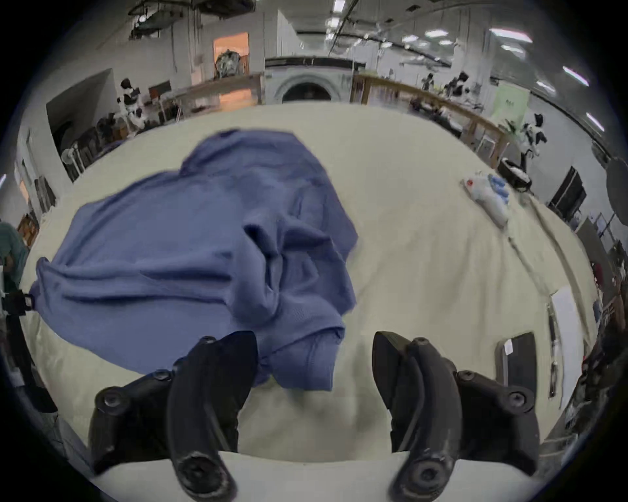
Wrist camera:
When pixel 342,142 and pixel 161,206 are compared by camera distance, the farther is pixel 342,142.
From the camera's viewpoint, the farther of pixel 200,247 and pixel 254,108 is pixel 254,108.
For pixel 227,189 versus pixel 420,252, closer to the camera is pixel 420,252.
